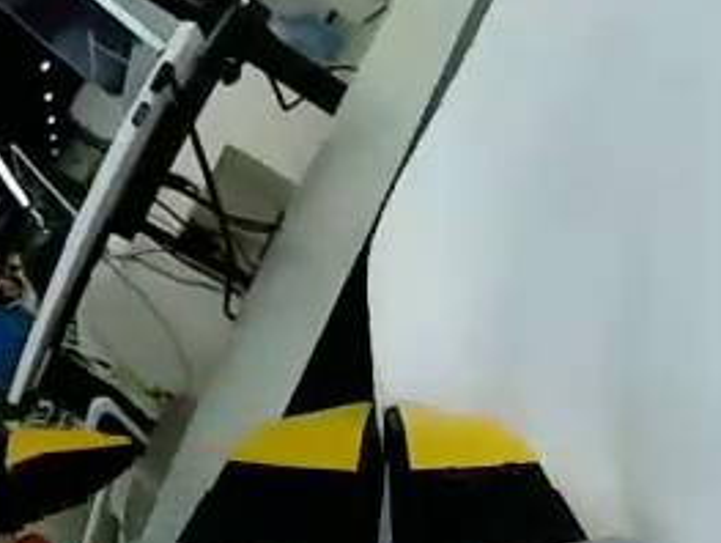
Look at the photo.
Tell me the distance from the viewpoint to point x=124, y=185. (in centimeters)
Answer:
32.8
I want the one farther from the camera, point x=379, y=83 or point x=193, y=45.
Answer:
point x=379, y=83
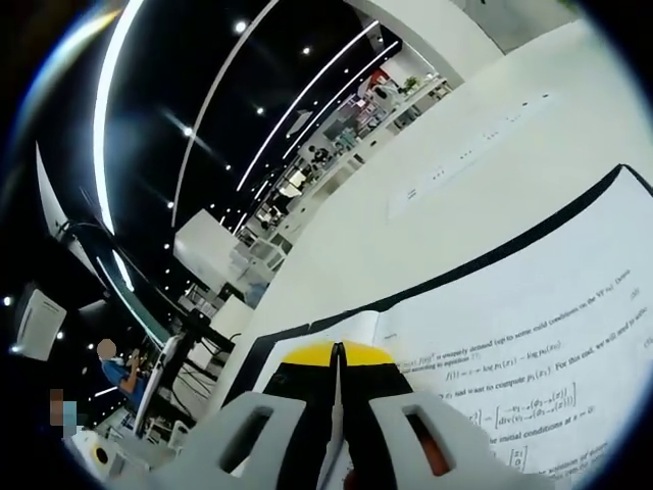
Tell me the distance from the viewpoint to point x=372, y=352. (in centimeters)
Answer:
9.1
I want the one farther from the camera, point x=405, y=388 or point x=378, y=187.
Answer:
point x=378, y=187
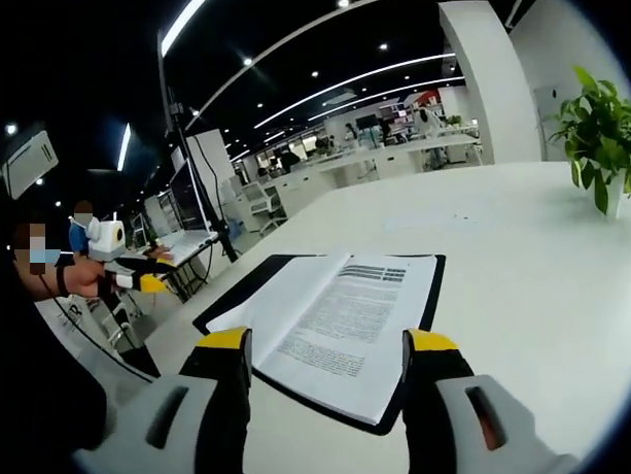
Tell me the distance from the viewpoint to point x=242, y=212. (in centimeters)
Answer:
369.5
I want the one farther from the camera, point x=445, y=139 or point x=501, y=313.
Answer:
point x=445, y=139
